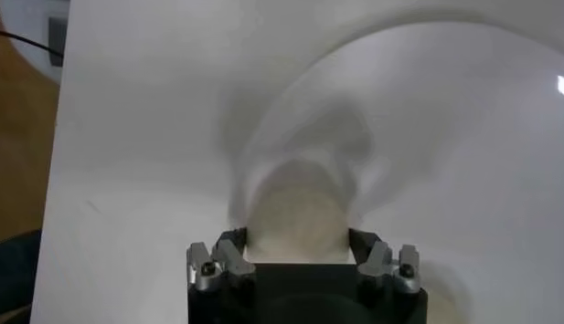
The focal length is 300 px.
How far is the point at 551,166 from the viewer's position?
235mm

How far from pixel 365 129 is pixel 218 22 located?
0.495 ft

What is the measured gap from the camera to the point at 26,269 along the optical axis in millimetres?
607

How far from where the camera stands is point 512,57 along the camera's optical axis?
8.77 inches

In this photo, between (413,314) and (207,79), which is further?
(207,79)

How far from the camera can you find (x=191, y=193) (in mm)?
260

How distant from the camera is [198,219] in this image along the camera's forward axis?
26.0 cm

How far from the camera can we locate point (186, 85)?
0.259m

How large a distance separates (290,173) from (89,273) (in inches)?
7.92

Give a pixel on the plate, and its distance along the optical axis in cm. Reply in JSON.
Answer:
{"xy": [462, 133], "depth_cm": 24.0}

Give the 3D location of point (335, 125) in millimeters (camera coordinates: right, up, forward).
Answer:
(42, 29, 240)

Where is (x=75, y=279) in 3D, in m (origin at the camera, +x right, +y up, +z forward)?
(-0.185, -0.105, 0.267)

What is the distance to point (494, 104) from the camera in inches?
9.22

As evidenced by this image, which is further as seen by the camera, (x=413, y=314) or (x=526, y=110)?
(x=526, y=110)

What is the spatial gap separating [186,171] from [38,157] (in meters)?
1.135

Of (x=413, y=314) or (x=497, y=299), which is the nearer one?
(x=413, y=314)

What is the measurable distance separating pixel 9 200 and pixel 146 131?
1.210 metres

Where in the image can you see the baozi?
(298, 209)

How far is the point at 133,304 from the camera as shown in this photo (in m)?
0.265
